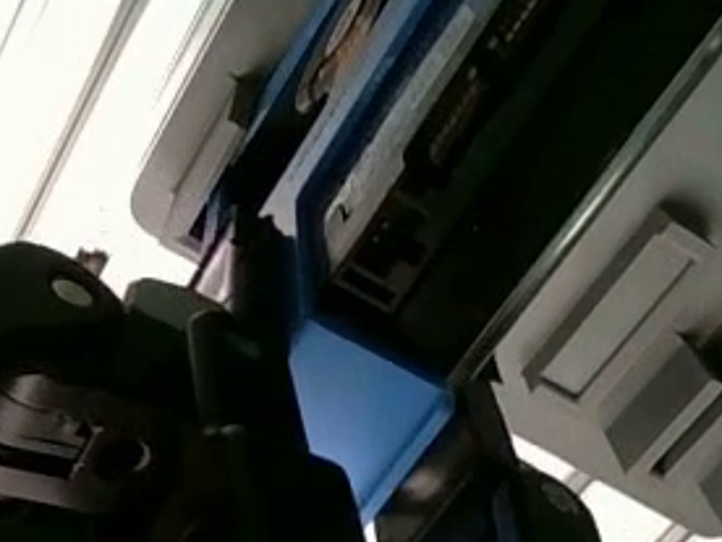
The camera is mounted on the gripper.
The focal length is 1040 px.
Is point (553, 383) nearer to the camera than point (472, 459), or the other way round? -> point (472, 459)
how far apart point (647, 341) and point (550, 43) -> 17.6 centimeters
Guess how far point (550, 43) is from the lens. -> 12.2 centimeters
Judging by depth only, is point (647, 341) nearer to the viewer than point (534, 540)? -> no
